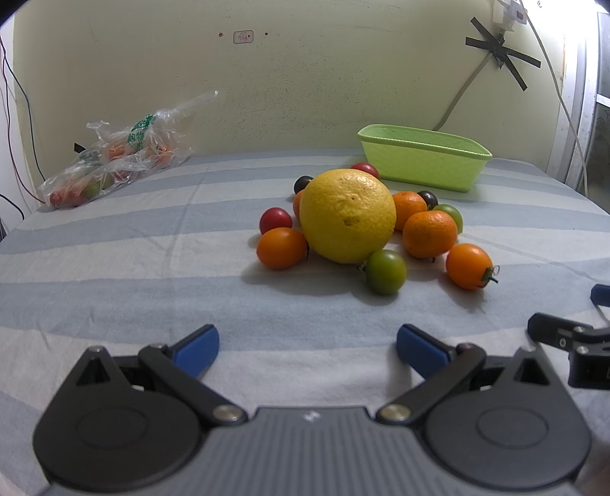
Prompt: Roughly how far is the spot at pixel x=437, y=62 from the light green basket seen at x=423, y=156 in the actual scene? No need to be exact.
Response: approximately 30 cm

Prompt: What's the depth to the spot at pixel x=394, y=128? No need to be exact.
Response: approximately 40 cm

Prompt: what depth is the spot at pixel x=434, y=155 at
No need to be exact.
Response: approximately 28 cm

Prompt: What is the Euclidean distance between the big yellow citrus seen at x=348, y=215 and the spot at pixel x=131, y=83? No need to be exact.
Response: approximately 50 cm

